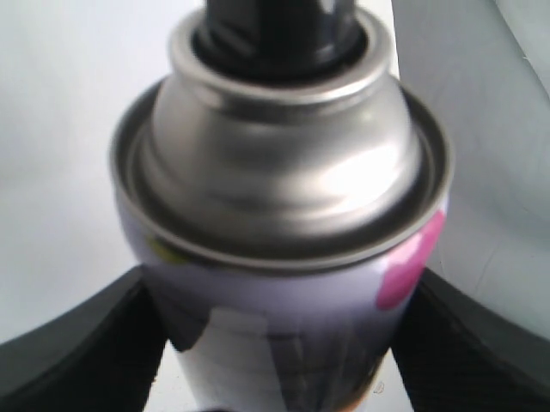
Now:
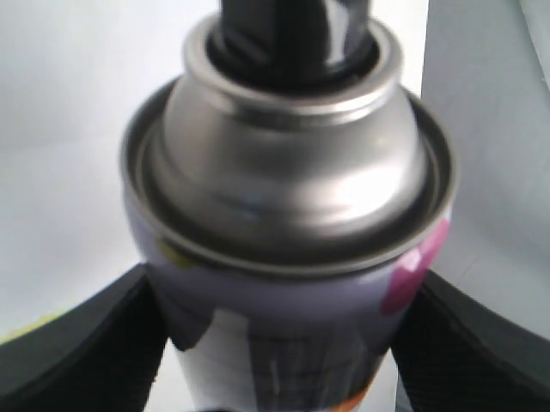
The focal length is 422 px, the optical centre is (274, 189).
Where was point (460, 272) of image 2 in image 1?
[481, 262]
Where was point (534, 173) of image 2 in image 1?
[535, 151]
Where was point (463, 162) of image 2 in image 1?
[462, 152]
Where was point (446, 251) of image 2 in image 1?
[463, 243]
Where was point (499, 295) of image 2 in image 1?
[525, 279]
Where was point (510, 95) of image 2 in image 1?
[495, 79]
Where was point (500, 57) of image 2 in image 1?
[478, 44]
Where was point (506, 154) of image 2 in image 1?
[503, 137]
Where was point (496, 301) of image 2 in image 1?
[523, 286]
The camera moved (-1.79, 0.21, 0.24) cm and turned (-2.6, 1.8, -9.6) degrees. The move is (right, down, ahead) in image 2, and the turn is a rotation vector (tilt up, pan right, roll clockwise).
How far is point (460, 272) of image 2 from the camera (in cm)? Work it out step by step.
In image 1: (481, 262)
Lens distortion: small
Corrected for the turn = (481, 262) rotated by (2.6, -1.8, 9.6) degrees = (450, 273)
Parallax in x = 450 - 460 = -10 px
Pixels from centre = 450 - 274 = 176 px
Depth = (focal length * move right - pixels from centre * move ahead) / parallax = (422 * (-1.79) - 176 * 0.24) / (-10) = (-755.38 - 42.24) / (-10) = -797.62 / (-10) = 79.8 cm
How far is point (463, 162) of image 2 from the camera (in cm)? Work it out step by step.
In image 1: (462, 152)
Lens distortion: small
Corrected for the turn = (462, 152) rotated by (2.6, -1.8, 9.6) degrees = (452, 164)
Parallax in x = 452 - 463 = -11 px
Pixels from centre = 452 - 274 = 178 px
Depth = (focal length * move right - pixels from centre * move ahead) / parallax = (422 * (-1.79) - 178 * 0.24) / (-11) = (-755.38 - 42.72) / (-11) = -798.1 / (-11) = 72.6 cm
